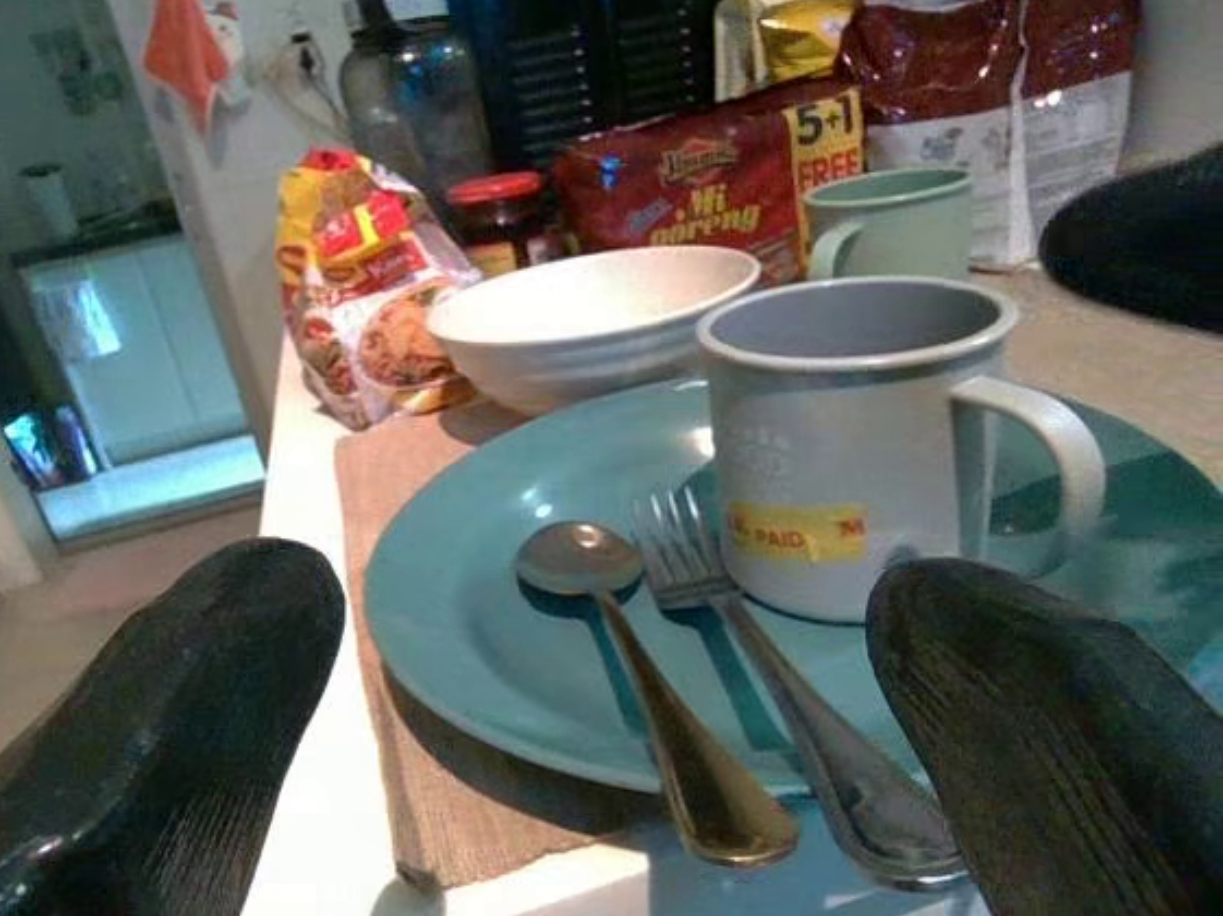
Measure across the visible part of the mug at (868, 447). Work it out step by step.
Physical size ~ 9.1 cm
Edge pixels: (716, 464), (1083, 424)
Size in pixels = sqrt((1083 - 716)**2 + (464 - 424)**2) = 369 px
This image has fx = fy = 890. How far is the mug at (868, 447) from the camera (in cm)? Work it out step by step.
Distance from the camera = focal length * physical size / size in pixels = 890 * 9.1 / 369 = 21.9 cm
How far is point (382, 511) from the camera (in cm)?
38.5
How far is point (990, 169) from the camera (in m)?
0.522
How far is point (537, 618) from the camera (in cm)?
27.3
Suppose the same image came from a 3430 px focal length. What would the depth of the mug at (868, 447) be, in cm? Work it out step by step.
Distance from the camera = focal length * physical size / size in pixels = 3430 * 9.1 / 369 = 84.6 cm
